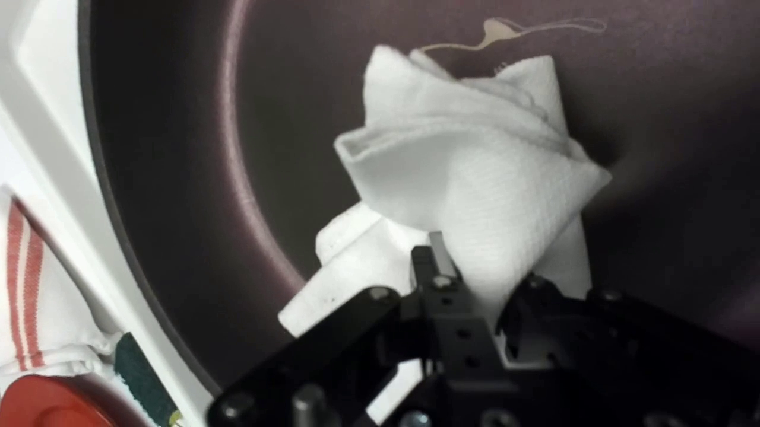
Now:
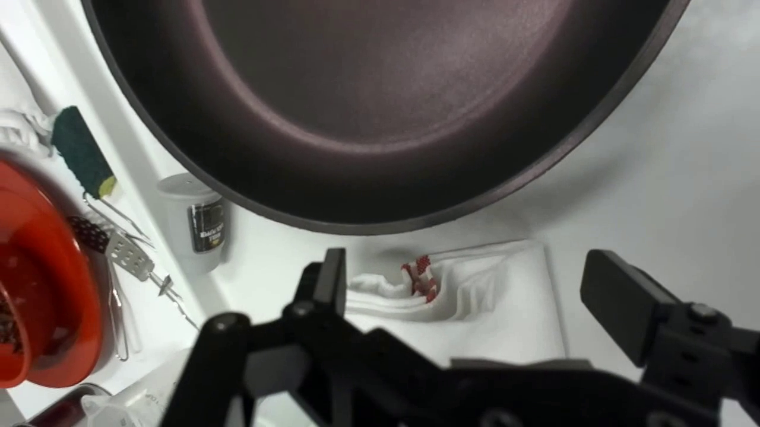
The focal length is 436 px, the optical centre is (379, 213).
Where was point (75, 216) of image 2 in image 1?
out of view
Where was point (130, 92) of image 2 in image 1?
[187, 355]
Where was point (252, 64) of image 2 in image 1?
hidden
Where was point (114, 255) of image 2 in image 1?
out of view
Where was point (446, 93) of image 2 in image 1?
hidden
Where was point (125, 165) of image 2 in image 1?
[193, 402]
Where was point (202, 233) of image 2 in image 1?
out of view
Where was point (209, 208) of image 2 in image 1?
out of view
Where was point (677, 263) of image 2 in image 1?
out of view
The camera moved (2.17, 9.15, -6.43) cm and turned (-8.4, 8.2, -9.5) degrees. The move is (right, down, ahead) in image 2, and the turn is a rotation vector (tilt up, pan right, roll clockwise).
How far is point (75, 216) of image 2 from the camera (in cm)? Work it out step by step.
In image 1: out of view, so can't triangulate
Depth: about 39.2 cm
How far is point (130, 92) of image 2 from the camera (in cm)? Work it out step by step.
In image 1: (187, 355)
Lens distortion: small
Without the rotation = (187, 355) rotated by (8.4, -8.2, 9.5) degrees = (98, 256)
Shift in y = 256 - 92 = 164 px
Pixels from centre = 256 - 213 = 43 px
Depth = (focal length * move down - pixels from centre * move ahead) / shift = (436 * 9.15 - 43 * (-6.43)) / 164 = (3989.4 - (-276.49)) / 164 = 4265.89 / 164 = 26.0 cm
